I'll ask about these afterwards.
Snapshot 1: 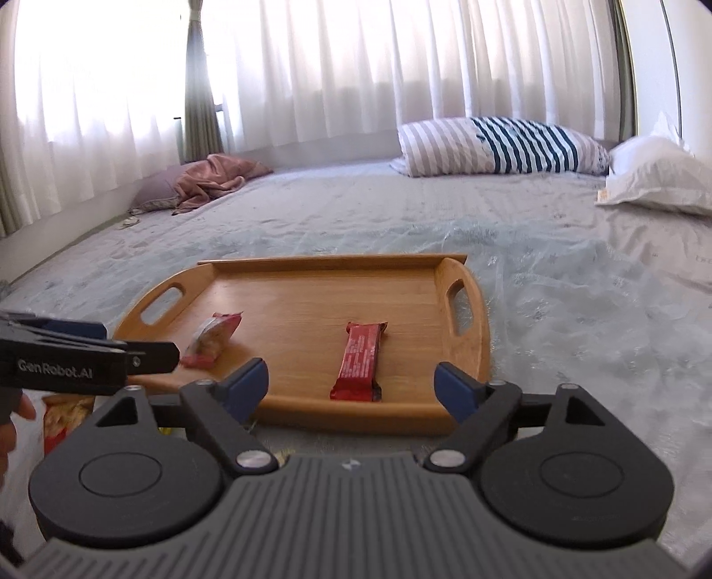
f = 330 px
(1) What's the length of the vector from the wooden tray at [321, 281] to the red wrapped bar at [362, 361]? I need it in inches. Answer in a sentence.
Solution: It's about 7.0 inches.
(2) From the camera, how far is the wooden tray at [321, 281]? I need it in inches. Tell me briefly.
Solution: Maybe 15.8 inches.
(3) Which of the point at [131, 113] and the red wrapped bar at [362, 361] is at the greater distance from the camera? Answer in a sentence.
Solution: That's the point at [131, 113].
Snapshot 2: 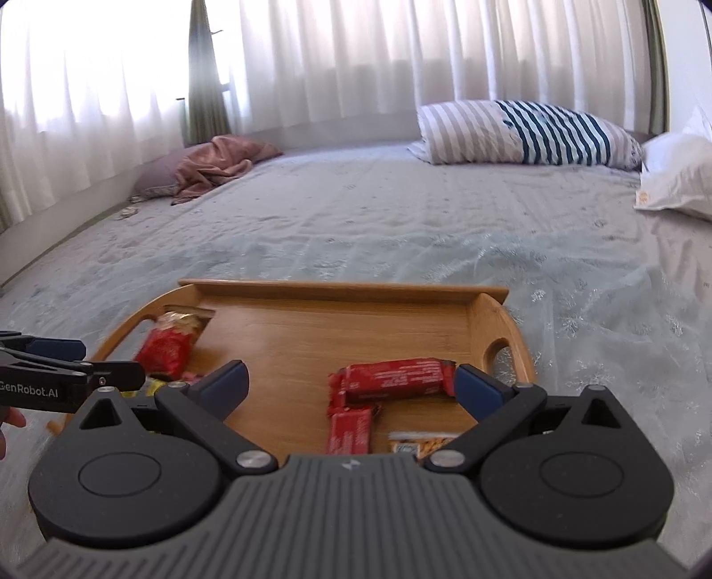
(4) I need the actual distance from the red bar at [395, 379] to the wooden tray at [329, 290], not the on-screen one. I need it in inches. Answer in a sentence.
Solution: It's about 5.5 inches.
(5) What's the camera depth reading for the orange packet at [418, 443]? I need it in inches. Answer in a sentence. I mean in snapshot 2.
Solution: It's roughly 7.3 inches from the lens.
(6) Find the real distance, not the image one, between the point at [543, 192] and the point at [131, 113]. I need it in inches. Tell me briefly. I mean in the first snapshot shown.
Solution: ~63.4 inches
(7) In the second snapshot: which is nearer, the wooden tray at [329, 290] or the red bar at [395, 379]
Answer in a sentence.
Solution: The red bar is closer.
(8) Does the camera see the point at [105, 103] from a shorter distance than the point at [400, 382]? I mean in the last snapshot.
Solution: no
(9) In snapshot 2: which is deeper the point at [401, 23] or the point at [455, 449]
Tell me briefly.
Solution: Looks like the point at [401, 23].
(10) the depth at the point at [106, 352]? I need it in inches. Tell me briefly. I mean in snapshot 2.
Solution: Close to 9.7 inches.
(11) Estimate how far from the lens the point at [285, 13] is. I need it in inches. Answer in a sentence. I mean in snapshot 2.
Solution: The depth is 46.9 inches.
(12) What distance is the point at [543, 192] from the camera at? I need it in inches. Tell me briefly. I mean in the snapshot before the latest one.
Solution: Looks like 31.3 inches.
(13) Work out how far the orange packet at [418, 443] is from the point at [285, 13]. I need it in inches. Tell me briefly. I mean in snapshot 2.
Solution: Somewhere around 70.0 inches.
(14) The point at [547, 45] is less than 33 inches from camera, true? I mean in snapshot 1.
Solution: no
